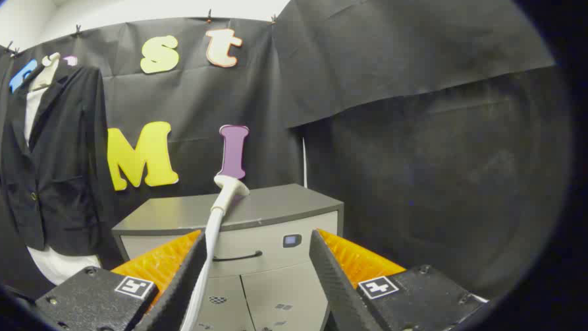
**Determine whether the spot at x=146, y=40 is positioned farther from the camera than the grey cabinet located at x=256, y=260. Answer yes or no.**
Yes

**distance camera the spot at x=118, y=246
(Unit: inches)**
About 12 in

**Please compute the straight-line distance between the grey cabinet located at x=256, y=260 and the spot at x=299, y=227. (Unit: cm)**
About 13 cm

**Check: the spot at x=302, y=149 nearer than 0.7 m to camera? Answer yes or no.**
No

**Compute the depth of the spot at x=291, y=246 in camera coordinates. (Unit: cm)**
About 45 cm

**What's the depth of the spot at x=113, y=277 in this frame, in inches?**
About 2 in

